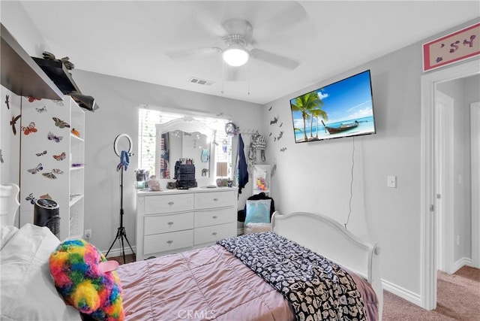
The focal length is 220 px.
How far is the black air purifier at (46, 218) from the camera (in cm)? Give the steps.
Edges: (54, 201), (55, 235)
Actual span ≈ 23.4 cm
Span in the image = √((55 − 54)² + (235 − 201)²) = 34 px
Distance = focal length × actual span / span in the image = 220 × 23.4 / 34 = 151.4 cm
